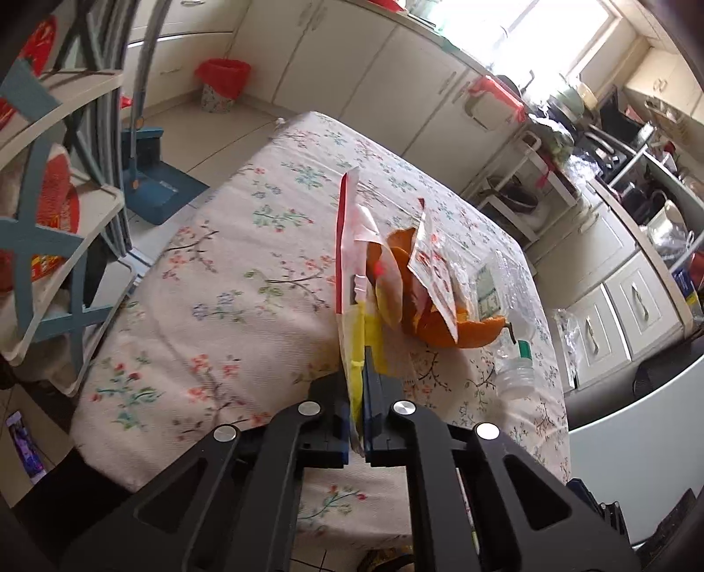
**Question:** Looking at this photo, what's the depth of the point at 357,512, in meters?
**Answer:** 0.115 m

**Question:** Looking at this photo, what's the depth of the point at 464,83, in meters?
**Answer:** 0.874 m

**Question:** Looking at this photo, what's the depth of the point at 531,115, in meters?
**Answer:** 0.789 m

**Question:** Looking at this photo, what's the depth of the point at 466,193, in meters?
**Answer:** 1.231 m

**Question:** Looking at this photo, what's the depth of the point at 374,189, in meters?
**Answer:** 0.322 m

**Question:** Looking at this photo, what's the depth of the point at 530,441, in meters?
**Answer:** 0.208 m

